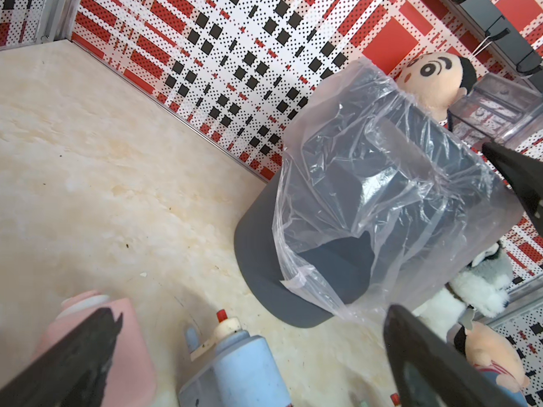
What's the spacing between the jaw tips and the pink sharpener at pixel (135,351)? Give it in m. Round it. Number only.
Answer: 0.13
